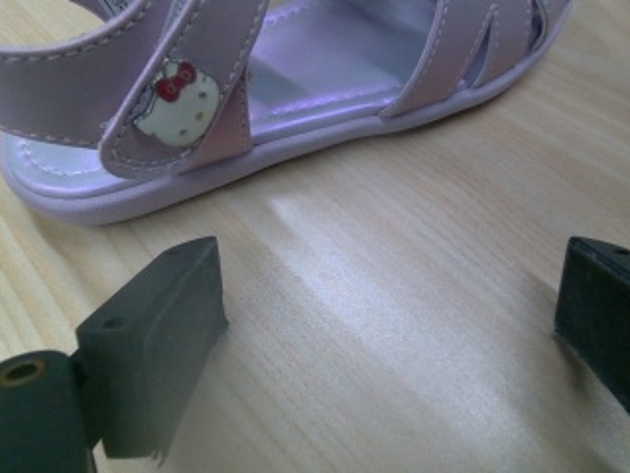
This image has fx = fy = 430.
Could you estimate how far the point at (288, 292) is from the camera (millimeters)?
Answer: 107
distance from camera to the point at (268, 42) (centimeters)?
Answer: 13.2
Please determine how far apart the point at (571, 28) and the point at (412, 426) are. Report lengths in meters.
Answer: 0.147
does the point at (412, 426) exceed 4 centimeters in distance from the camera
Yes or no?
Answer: yes
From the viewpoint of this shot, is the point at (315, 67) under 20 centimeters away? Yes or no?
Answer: yes
